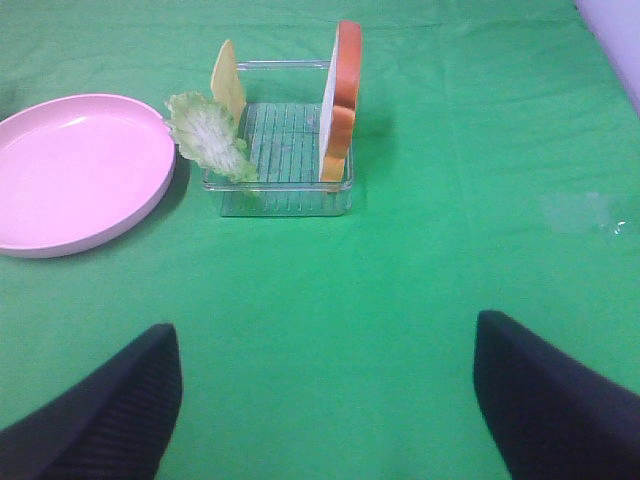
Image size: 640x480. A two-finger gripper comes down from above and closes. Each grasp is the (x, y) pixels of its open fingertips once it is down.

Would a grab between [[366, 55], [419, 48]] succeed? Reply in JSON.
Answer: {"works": false, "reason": "misses"}

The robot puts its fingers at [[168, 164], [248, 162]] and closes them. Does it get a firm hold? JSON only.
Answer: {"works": false, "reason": "slips"}

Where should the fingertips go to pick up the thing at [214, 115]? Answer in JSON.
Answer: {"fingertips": [[317, 78], [380, 73]]}

